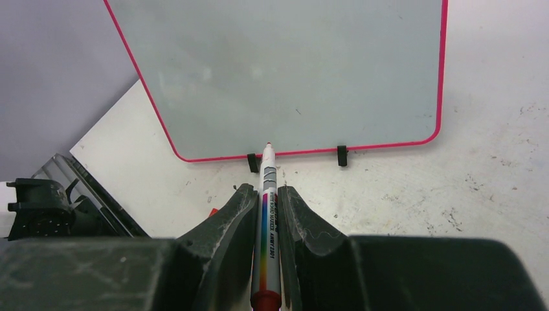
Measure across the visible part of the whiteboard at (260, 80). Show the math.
Physical size ≈ 42.7 cm
Edges: (142, 80), (441, 80)
Apparent size = 441 - 142 = 299 px
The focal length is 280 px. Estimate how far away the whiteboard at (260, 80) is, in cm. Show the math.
Distance = focal length · physical size / apparent size = 280 · 42.7 / 299 = 40.0 cm
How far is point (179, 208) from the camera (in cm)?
48.4
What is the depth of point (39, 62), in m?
0.57
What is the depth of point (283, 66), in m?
0.39
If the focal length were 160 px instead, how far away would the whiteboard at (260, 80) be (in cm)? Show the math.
Distance = focal length · physical size / apparent size = 160 · 42.7 / 299 = 22.8 cm
